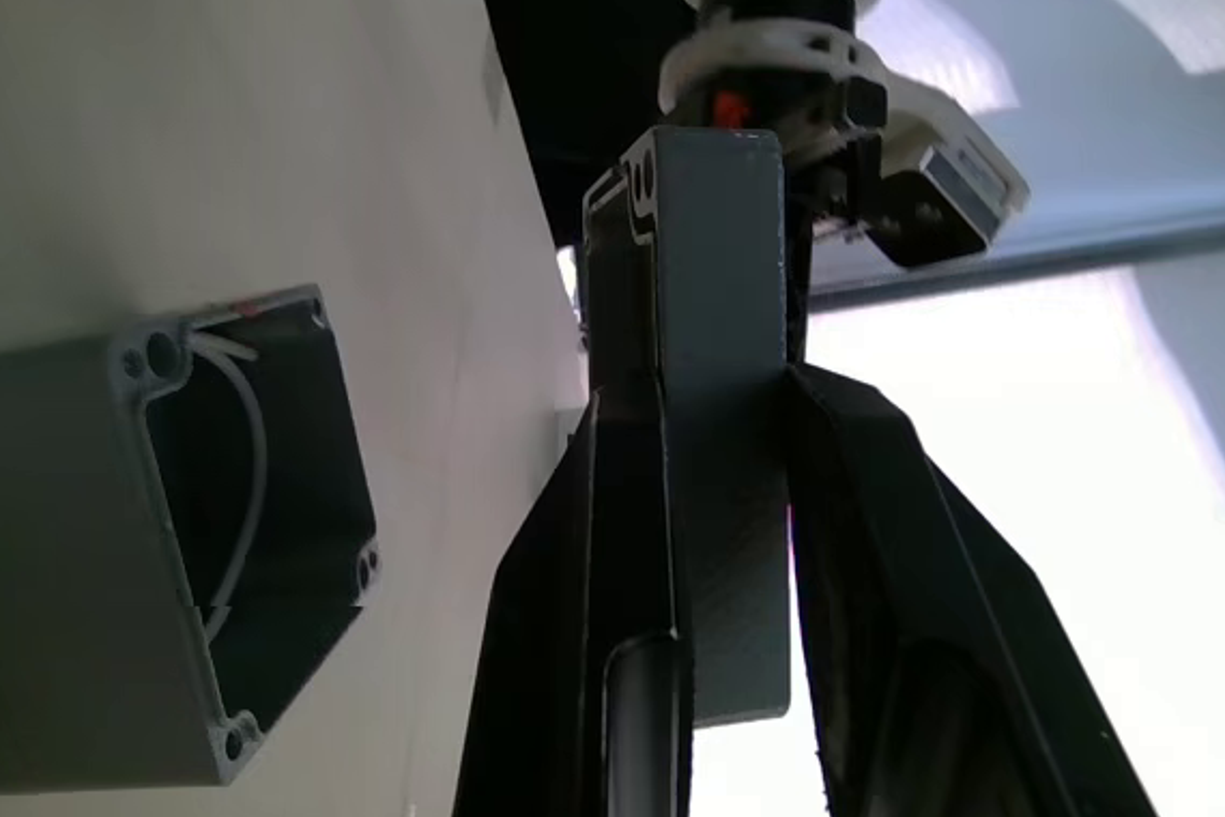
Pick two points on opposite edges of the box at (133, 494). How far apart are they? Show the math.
Actual size ≈ 7.4 cm
Edge pixels: (99, 333), (194, 785)
Size in the image = √((194 − 99)² + (785 − 333)²) = 462 px
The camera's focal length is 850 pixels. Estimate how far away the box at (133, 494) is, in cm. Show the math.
Distance = focal length × actual size / size in the image = 850 × 7.4 / 462 = 13.6 cm
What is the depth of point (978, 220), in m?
0.228
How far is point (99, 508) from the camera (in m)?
0.127
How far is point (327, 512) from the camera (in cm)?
19.2
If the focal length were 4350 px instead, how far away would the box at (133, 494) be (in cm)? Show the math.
Distance = focal length × actual size / size in the image = 4350 × 7.4 / 462 = 69.7 cm
